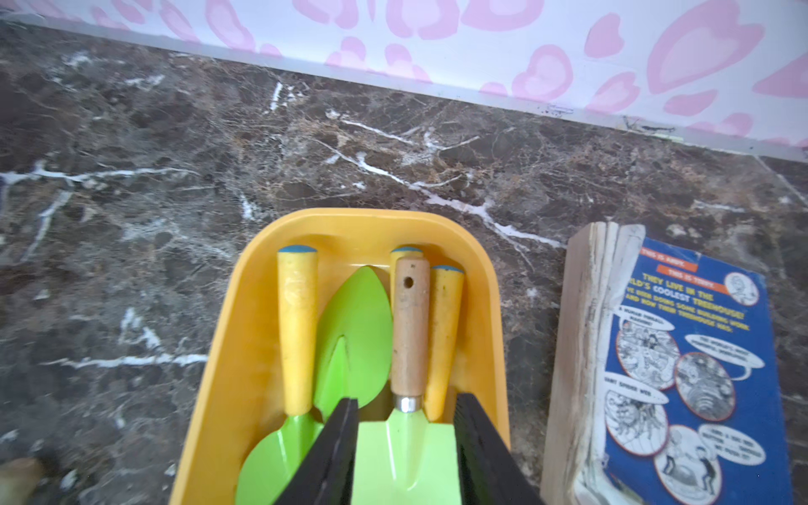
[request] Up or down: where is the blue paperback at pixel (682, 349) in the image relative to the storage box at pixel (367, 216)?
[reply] down
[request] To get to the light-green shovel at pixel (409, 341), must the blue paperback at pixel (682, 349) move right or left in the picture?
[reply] left
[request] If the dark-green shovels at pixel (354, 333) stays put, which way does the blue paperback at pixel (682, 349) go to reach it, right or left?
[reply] left
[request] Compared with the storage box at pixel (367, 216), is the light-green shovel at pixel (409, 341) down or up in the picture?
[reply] down
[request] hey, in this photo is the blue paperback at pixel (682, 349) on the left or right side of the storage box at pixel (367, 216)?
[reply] right
